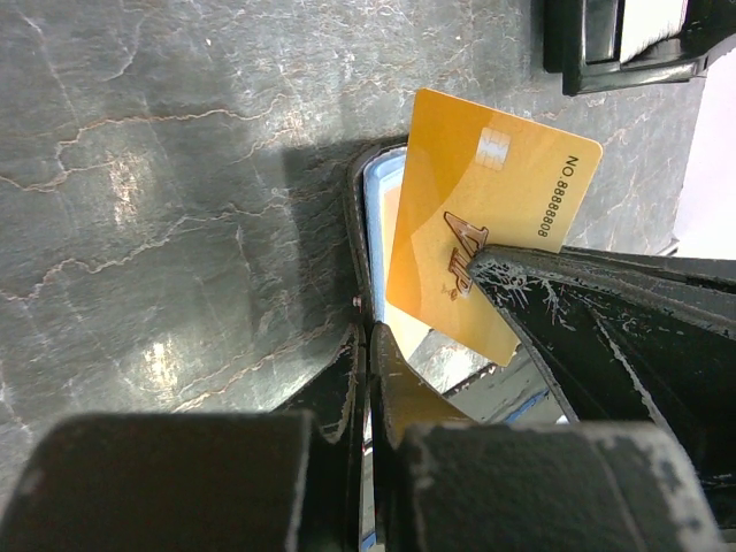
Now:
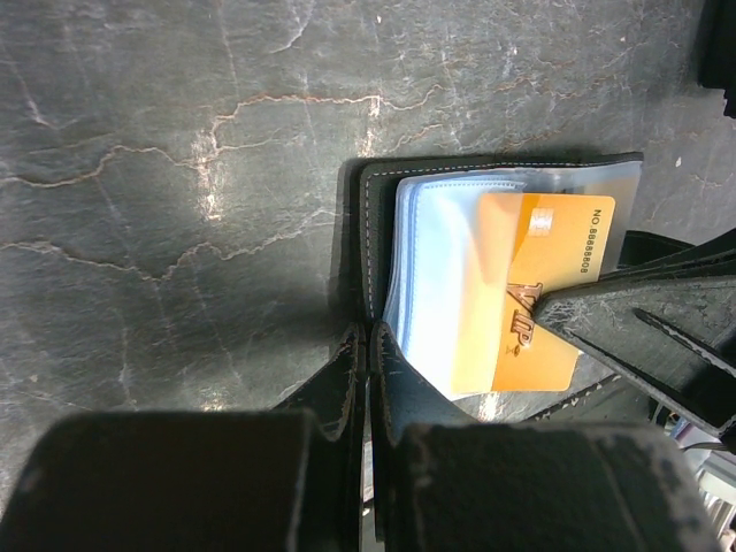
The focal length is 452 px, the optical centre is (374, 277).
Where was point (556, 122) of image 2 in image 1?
[409, 115]
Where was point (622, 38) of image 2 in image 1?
[458, 37]
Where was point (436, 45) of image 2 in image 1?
[271, 59]
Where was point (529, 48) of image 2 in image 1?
[366, 54]
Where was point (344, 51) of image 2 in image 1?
[179, 72]
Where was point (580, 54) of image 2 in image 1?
[419, 54]
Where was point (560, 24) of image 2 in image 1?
[393, 30]
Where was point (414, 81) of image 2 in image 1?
[256, 92]
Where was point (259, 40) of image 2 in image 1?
[89, 71]
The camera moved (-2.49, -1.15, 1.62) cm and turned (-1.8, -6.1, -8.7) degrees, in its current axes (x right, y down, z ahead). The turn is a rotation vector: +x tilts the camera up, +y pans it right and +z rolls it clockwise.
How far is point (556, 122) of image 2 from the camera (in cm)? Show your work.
Match in image 1: (409, 115)
Lens distortion: small
With the camera's turn undone = (409, 115) rotated by (1.8, 6.1, 8.7) degrees = (485, 107)
Shift in x = 485 − 556 = -71 px
Pixels from centre = 485 − 374 = 111 px
Depth = (focal length × move right − pixels from centre × move ahead) / shift = (452 × (-2.49) − 111 × 1.62) / (-71) = (-1125.48 − 179.82) / (-71) = -1305.3 / (-71) = 18.4 cm
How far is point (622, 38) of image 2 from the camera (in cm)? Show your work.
Match in image 1: (458, 37)
Lens distortion: small
With the camera's turn undone = (458, 37) rotated by (1.8, 6.1, 8.7) degrees = (549, 31)
Shift in x = 549 − 622 = -73 px
Pixels from centre = 549 − 374 = 175 px
Depth = (focal length × move right − pixels from centre × move ahead) / shift = (452 × (-2.49) − 175 × 1.62) / (-73) = (-1125.48 − 283.5) / (-73) = -1408.98 / (-73) = 19.3 cm
